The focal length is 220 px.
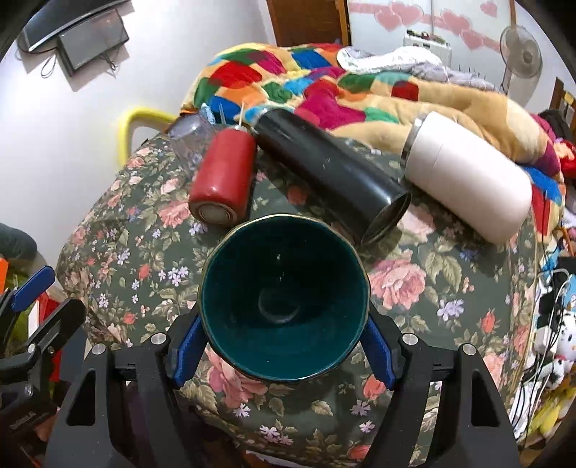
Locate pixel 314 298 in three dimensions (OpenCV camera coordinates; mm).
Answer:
(20, 36, 130)

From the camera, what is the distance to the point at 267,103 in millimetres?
558

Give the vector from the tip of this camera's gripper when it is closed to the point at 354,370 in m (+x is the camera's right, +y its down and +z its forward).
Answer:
(0.056, 0.068, 0.017)

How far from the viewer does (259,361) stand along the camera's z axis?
8.9 centimetres

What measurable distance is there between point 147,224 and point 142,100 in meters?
1.28

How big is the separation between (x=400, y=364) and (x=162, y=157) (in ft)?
2.24

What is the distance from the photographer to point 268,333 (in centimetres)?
12.0

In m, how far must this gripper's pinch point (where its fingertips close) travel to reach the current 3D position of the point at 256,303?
0.02

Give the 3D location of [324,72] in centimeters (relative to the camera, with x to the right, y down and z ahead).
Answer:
(14.5, -55.4, 58.7)

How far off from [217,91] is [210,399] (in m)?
0.72

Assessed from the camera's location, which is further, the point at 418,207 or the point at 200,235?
the point at 200,235

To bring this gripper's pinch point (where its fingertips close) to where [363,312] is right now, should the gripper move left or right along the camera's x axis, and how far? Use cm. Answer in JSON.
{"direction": "right", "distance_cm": 3.4}

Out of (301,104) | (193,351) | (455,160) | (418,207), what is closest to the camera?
(193,351)

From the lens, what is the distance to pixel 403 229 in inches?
7.66

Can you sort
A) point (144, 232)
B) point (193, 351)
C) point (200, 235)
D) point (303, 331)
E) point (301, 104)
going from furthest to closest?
point (301, 104) > point (144, 232) > point (200, 235) > point (303, 331) > point (193, 351)

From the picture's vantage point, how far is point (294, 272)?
13.5cm

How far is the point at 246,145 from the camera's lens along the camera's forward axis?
235 millimetres

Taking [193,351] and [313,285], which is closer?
[193,351]

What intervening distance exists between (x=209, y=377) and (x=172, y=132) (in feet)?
0.96

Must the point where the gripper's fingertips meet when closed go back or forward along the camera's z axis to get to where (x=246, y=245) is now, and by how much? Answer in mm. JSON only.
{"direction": "back", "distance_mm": 25}

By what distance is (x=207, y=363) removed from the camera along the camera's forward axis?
0.563ft

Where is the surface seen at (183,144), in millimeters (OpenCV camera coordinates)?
(-127, -121, 251)

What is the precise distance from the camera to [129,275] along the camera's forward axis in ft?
0.80

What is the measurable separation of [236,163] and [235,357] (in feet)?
0.62

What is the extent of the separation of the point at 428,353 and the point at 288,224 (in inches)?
3.24

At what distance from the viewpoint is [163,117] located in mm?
1149
